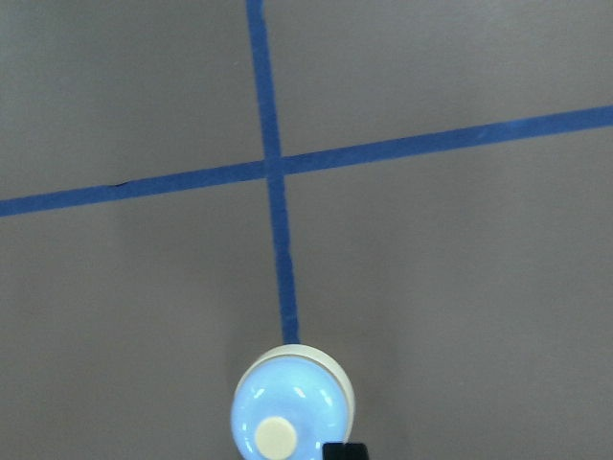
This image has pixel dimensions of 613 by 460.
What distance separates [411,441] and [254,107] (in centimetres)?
19.9

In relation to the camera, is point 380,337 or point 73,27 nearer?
point 380,337

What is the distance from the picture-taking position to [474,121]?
8.87 inches

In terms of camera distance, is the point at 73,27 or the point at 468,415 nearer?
the point at 468,415

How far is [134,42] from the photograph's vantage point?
0.256 m

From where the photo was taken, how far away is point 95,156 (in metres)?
0.262

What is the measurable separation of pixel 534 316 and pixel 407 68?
0.468ft

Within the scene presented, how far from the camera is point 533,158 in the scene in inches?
8.71

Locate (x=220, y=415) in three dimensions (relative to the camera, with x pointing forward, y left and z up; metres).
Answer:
(0.252, 0.049, -0.107)

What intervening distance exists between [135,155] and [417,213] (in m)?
0.164

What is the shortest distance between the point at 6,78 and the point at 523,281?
1.058 feet

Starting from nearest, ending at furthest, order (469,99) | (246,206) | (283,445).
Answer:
(283,445)
(469,99)
(246,206)

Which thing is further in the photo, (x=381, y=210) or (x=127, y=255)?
(x=127, y=255)

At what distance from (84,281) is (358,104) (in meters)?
0.191

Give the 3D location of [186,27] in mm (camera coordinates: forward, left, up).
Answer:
(251, 68, 114)

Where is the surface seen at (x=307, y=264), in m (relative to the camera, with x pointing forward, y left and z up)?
(0.242, -0.001, -0.020)

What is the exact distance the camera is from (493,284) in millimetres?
226

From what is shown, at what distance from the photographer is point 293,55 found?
24.1cm

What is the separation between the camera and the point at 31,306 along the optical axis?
0.893ft

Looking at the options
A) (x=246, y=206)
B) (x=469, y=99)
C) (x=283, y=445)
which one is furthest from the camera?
(x=246, y=206)

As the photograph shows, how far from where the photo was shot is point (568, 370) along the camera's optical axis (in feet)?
0.723

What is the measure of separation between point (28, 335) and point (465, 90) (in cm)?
29.2

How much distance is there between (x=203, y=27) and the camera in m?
0.249
